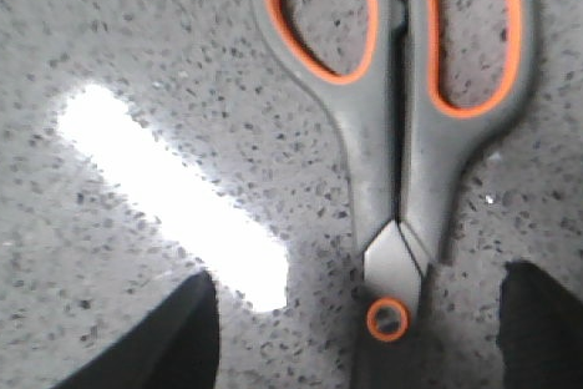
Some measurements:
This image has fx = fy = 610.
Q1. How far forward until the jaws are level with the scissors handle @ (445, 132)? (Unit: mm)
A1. approximately 55 millimeters

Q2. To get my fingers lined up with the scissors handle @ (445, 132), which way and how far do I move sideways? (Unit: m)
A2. right by 0.021 meters

